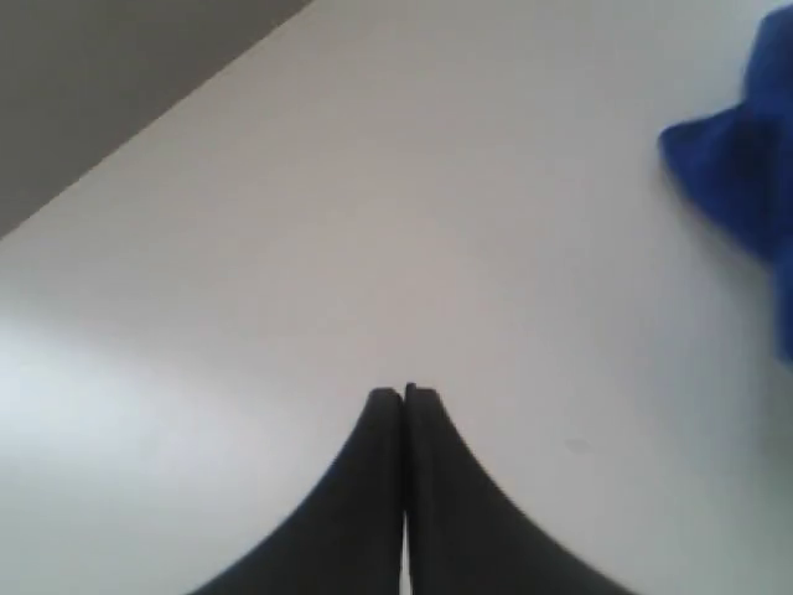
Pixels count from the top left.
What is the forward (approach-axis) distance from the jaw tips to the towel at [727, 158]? about 15.3 centimetres
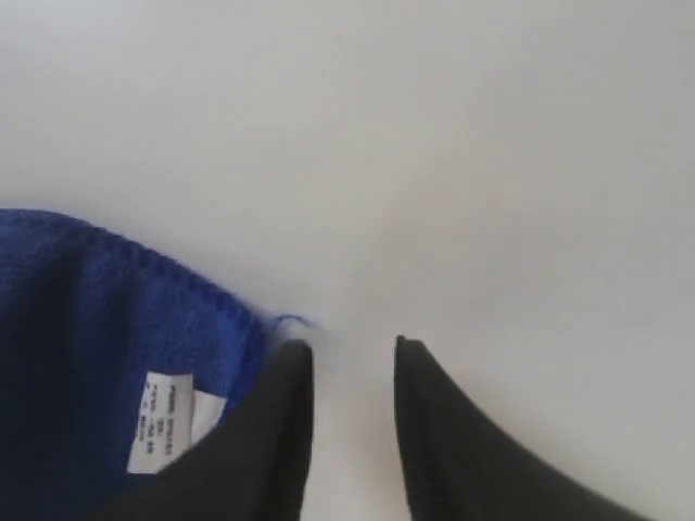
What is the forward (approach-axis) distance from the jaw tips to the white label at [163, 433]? about 1.6 centimetres
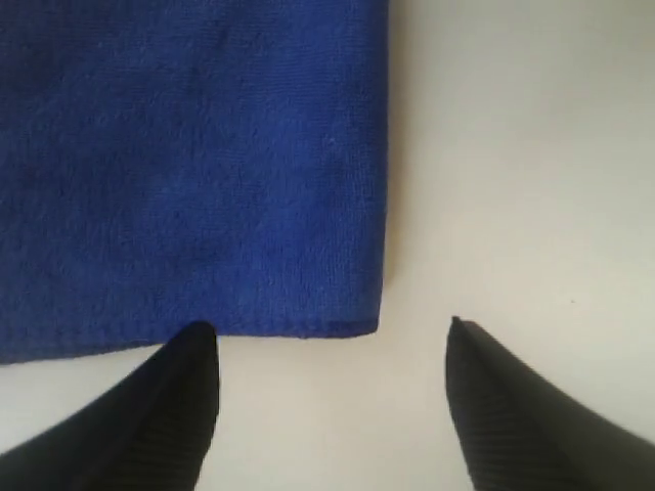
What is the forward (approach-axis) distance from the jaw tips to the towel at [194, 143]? about 6.4 centimetres
